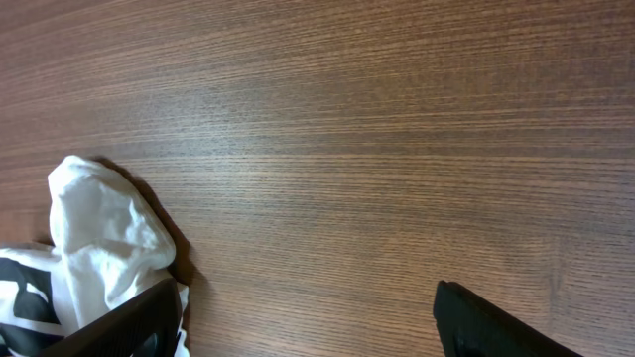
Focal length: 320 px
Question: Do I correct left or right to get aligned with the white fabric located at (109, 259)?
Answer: Left.

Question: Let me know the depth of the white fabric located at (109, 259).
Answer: ~9.7 in.

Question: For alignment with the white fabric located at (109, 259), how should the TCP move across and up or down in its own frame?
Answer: Left by 6.3 in / down by 3.5 in.

